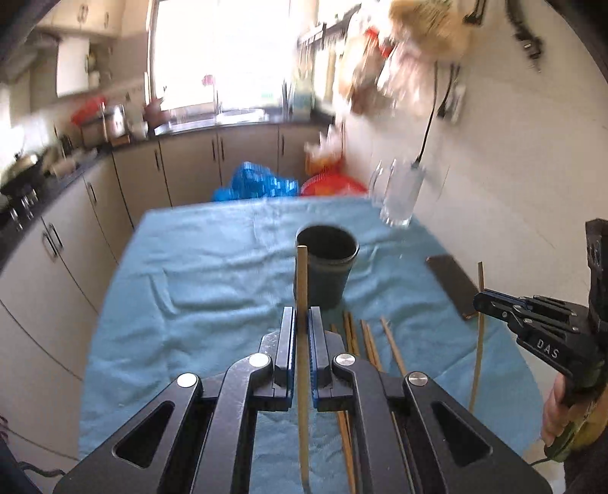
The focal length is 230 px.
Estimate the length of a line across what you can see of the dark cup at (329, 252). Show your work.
Actual size ≈ 11.5 cm
Opposite edges: (324, 224), (338, 303)
Size in the image = √((338 − 324)² + (303 − 224)²) = 80 px
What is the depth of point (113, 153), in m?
0.998
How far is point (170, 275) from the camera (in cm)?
35.6
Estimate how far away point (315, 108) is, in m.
1.530
